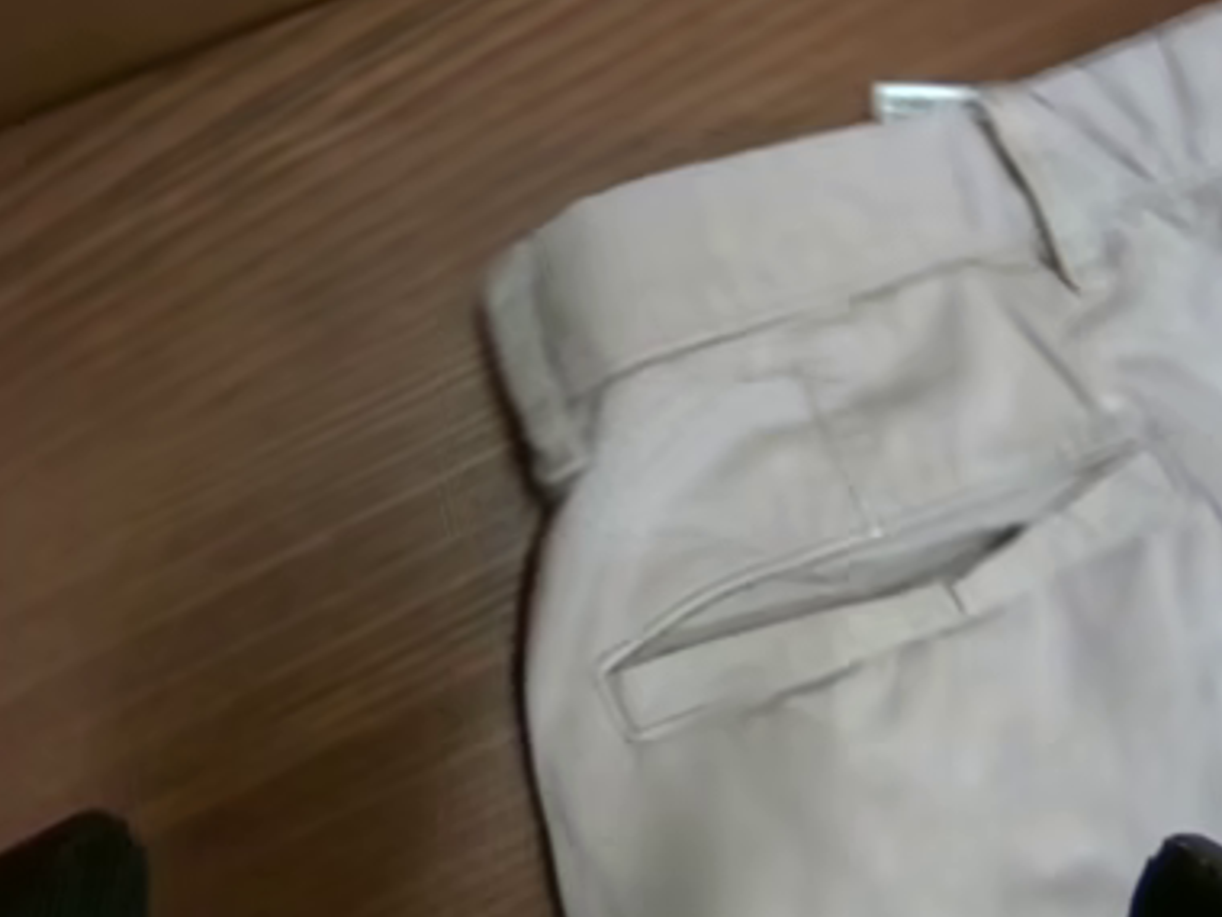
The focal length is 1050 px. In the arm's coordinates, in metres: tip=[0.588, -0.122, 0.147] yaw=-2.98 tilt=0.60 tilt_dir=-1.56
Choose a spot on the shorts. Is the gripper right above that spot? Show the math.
Shorts: at (1098, 413)
Going straight down, the gripper lands at: (577, 736)
Error right in the image ≈ 0.130 m
Error up in the image ≈ 0.080 m
Image right, in the arm's axes = (cos(yaw), sin(yaw)) = (cos(-2.98), sin(-2.98)) = (-0.987, -0.161)
Image up, in the arm's axes = (-sin(yaw), cos(yaw)) = (0.161, -0.987)
Move = error right × image right + error up × image up = 0.130 × (-0.987, -0.161) + 0.080 × (0.161, -0.987) = (-0.115, -0.100) m
Target = tip + move = (0.588, -0.122) + (-0.115, -0.100) = (0.473, -0.222) m
Length of the move = √((-0.115)² + (-0.100)²) = 0.152 m
Lined up (within 0.02 m)? 0.152 ≥ 0.02, so no
